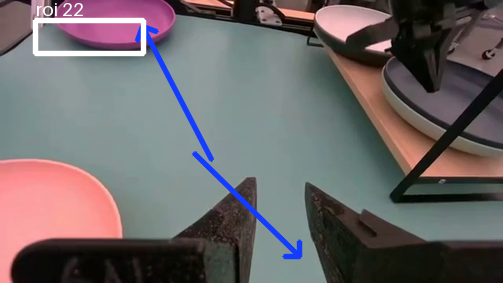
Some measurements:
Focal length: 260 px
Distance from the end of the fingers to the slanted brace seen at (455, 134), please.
20.3cm
